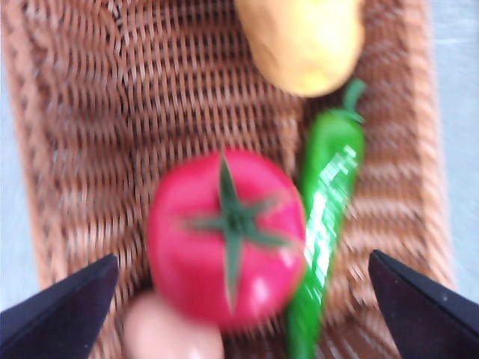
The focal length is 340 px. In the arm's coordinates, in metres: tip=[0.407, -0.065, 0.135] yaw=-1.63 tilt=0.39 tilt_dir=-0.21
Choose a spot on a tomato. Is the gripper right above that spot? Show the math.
Tomato: pixel (224, 236)
Where the gripper would land: (244, 251)
Error right in the picture ≈ -0.008 m
Error up in the picture ≈ 0.007 m
Picture right, in the arm's axes = (cos(yaw), sin(yaw)) = (cos(-1.63), sin(-1.63)) = (-0.059, -0.998)
Picture up, in the arm's axes = (-sin(yaw), cos(yaw)) = (0.998, -0.059)
Move = error right × picture right + error up × picture up = -0.008 × (-0.059, -0.998) + 0.007 × (0.998, -0.059) = (0.007, 0.008) m
Goal = tip + move = (0.407, -0.065) + (0.007, 0.008) = (0.414, -0.057) m
Distance to move = √(0.007² + 0.008²) = 0.011 m
Lined up (within 0.02 m)? 0.011 < 0.02, so yes
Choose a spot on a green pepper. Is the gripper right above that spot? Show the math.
Green pepper: pixel (325, 217)
Where the gripper would land: (244, 251)
Error right in the picture ≈ 0.049 m
Error up in the picture ≈ 0.010 m
Picture right, in the arm's axes = (cos(yaw), sin(yaw)) = (cos(-1.63), sin(-1.63)) = (-0.059, -0.998)
Picture up, in the arm's axes = (-sin(yaw), cos(yaw)) = (0.998, -0.059)
Move = error right × picture right + error up × picture up = 0.049 × (-0.059, -0.998) + 0.010 × (0.998, -0.059) = (0.007, -0.049) m
Goal = tip + move = (0.407, -0.065) + (0.007, -0.049) = (0.414, -0.114) m
Distance to move = √(0.007² + (-0.049)²) = 0.049 m
Lined up (within 0.02 m)? 0.049 ≥ 0.02, so no
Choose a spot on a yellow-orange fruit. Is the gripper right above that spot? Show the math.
Yellow-orange fruit: pixel (303, 40)
Where the gripper would land: (244, 251)
Error right in the picture ≈ 0.030 m
Error up in the picture ≈ 0.099 m
Picture right, in the arm's axes = (cos(yaw), sin(yaw)) = (cos(-1.63), sin(-1.63)) = (-0.059, -0.998)
Picture up, in the arm's axes = (-sin(yaw), cos(yaw)) = (0.998, -0.059)
Move = error right × picture right + error up × picture up = 0.030 × (-0.059, -0.998) + 0.099 × (0.998, -0.059) = (0.097, -0.036) m
Goal = tip + move = (0.407, -0.065) + (0.097, -0.036) = (0.504, -0.101) m
Distance to move = √(0.097² + (-0.036)²) = 0.103 m
Lined up (within 0.02 m)? 0.103 ≥ 0.02, so no
